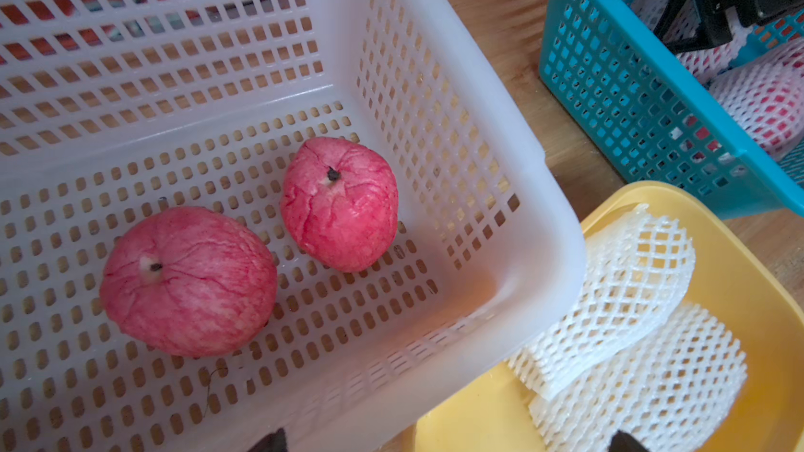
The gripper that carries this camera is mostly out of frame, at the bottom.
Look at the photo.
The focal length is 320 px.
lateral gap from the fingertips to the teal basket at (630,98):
Right by 133 millimetres.
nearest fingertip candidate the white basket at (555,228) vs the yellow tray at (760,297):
The white basket.
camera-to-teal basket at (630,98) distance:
236 millimetres.
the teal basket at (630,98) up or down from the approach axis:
Up.
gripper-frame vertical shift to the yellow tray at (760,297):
Down by 25 millimetres.
